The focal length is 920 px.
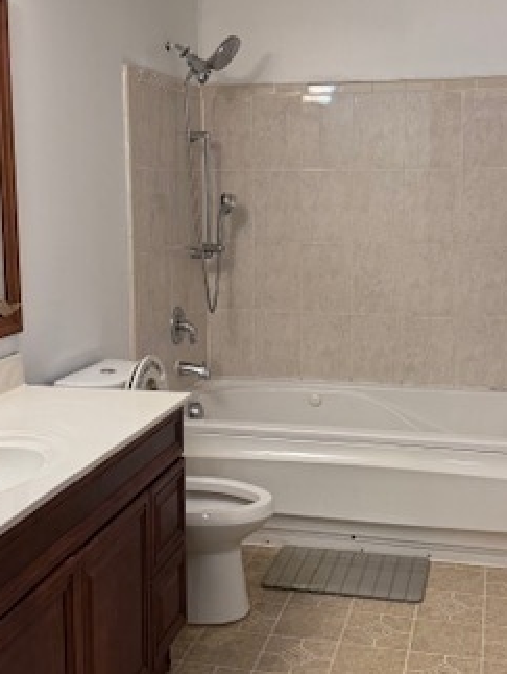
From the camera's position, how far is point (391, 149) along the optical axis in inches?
162

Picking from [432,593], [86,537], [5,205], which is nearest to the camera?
[86,537]

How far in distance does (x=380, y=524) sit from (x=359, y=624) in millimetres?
590

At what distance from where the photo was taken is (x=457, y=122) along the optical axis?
13.2 ft

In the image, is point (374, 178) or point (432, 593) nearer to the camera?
point (432, 593)

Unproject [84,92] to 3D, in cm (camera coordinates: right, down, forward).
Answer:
(-57, -82, 309)

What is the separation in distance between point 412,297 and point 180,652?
2.01 metres

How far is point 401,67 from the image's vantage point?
403cm

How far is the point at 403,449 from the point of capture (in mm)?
3511

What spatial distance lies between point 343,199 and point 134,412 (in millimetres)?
2067

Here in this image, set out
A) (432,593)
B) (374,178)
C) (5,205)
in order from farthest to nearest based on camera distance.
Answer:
(374,178) > (432,593) > (5,205)

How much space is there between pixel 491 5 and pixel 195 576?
2.66 m

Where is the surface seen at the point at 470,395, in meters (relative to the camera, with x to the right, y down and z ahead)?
(1.00, 0.27, 4.17)

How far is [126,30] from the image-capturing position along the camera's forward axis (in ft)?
11.2

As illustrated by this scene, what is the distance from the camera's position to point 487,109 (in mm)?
3961

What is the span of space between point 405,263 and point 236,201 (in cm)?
85

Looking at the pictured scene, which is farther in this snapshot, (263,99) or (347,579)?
(263,99)

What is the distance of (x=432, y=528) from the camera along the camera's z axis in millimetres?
3511

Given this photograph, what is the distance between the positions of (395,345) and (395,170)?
809 millimetres

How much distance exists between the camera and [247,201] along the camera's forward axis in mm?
4320

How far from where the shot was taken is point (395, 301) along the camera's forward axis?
166 inches

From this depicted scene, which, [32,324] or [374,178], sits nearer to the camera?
[32,324]

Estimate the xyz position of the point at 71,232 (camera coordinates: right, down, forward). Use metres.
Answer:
(-0.60, -0.34, 3.04)
